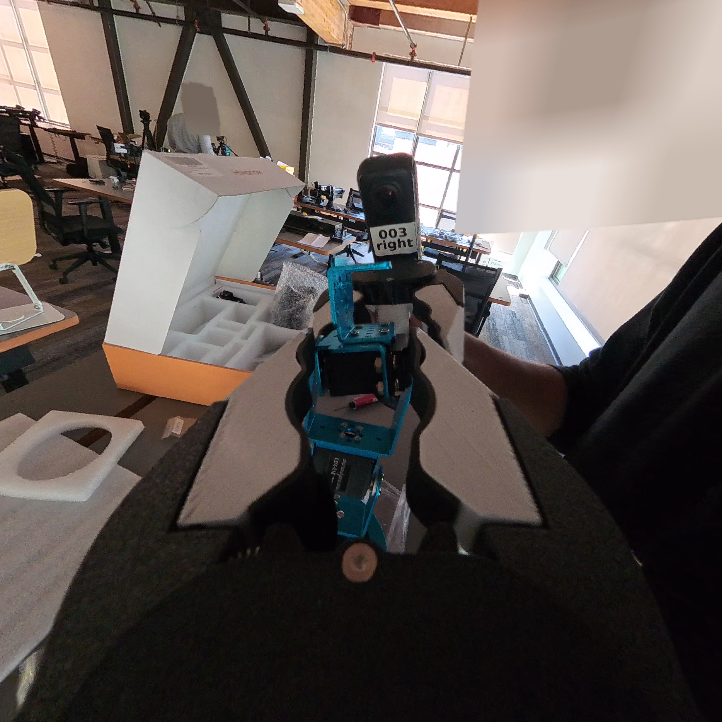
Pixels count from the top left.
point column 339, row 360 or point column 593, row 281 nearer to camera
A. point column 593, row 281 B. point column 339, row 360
B
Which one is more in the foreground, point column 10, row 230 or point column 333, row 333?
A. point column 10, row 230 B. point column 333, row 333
B
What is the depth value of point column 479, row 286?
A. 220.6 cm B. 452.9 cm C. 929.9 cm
A
